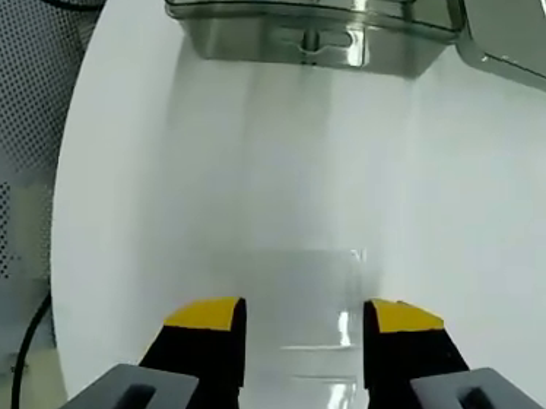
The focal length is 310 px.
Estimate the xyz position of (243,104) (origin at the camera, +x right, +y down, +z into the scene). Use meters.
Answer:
(-0.014, -0.045, 0.136)

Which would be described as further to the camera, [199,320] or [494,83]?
[494,83]

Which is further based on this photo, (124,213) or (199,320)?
(124,213)

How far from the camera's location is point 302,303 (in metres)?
0.130

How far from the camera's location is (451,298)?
0.407 ft

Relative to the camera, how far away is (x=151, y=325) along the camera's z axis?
13.5cm

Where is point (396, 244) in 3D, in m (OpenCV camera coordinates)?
(0.053, 0.019, 0.128)

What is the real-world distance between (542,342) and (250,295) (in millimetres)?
171

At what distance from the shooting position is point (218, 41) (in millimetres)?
117

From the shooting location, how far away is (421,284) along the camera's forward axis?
0.126 m

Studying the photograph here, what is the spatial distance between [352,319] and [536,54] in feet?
0.536

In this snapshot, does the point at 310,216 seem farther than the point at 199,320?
Yes

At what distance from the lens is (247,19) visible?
9.6 cm

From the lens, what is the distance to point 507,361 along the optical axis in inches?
4.66

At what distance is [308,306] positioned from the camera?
0.425 ft

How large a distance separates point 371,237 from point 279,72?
86 millimetres

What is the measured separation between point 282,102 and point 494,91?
115mm

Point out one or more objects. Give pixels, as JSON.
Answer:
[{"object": "flat clear divider", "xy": [311, 295]}]
